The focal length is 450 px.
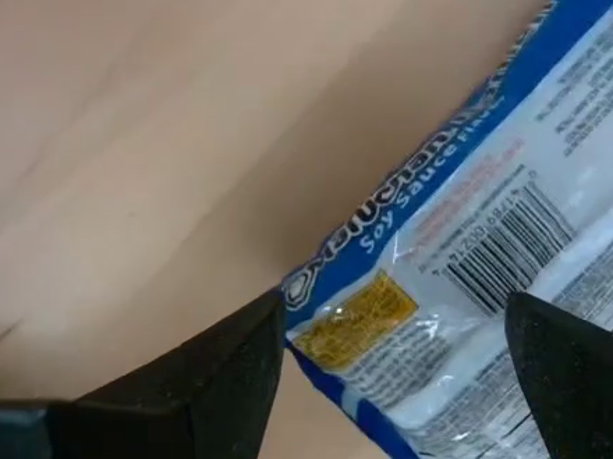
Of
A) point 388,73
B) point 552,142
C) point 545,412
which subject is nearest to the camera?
point 545,412

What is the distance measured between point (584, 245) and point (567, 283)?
11mm

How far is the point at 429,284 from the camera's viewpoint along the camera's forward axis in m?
0.110

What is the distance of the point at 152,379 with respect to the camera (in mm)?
66

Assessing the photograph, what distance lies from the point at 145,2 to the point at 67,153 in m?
0.050

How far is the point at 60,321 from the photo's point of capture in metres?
0.154

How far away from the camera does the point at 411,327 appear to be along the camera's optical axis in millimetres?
111

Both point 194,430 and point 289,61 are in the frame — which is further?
point 289,61

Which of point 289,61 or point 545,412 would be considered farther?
point 289,61

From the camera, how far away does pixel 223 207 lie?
142mm

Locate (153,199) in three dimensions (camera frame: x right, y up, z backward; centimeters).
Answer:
(-4.6, 0.9, -14.3)

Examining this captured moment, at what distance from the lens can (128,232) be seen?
0.146 m

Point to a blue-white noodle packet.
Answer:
(530, 253)

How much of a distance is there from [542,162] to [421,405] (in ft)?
0.230

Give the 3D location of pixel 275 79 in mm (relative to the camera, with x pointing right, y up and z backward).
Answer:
(-9, 43, -132)

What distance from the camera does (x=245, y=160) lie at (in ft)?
0.454

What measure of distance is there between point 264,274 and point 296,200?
0.086 feet

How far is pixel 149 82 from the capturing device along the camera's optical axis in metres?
0.135
